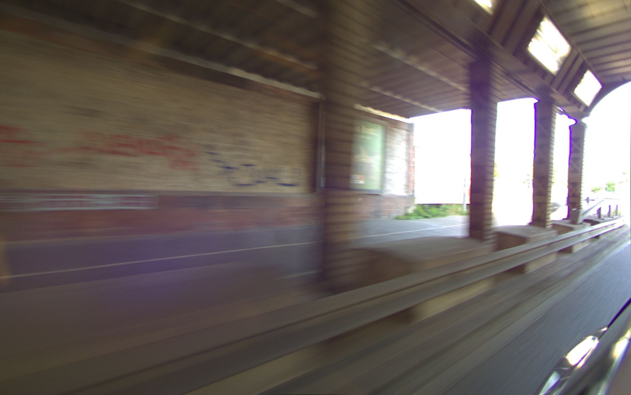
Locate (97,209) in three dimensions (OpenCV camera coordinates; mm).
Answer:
(-4598, 317, 7002)

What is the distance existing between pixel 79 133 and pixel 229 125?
3.45m

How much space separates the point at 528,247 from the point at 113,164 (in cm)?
836

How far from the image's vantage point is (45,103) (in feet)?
21.3

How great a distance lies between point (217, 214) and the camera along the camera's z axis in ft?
28.7

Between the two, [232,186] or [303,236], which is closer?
[303,236]

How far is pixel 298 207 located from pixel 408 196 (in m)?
6.22

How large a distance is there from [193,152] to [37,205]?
3325 mm

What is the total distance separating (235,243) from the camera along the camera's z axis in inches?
280

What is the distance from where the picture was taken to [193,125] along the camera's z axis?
27.6 ft

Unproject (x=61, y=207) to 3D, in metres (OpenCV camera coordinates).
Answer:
(-5.07, 0.27, 6.62)

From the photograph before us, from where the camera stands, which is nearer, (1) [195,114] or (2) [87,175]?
(2) [87,175]

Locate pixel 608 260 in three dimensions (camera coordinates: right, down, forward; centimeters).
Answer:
(681, 147, 748)

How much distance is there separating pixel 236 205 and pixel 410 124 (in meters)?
9.25

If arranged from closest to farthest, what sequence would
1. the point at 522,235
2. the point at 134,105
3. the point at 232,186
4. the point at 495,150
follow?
the point at 495,150, the point at 522,235, the point at 134,105, the point at 232,186

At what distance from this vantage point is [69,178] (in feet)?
22.3

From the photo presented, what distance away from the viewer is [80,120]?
22.6 feet

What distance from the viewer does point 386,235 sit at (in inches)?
357

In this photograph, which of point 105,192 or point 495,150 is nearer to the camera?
point 495,150

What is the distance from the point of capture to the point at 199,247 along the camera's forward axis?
659 centimetres

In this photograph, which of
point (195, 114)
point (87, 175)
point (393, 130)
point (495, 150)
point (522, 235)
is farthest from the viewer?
point (393, 130)

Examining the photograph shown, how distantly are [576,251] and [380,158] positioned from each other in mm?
7025

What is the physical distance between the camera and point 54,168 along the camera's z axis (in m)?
6.63
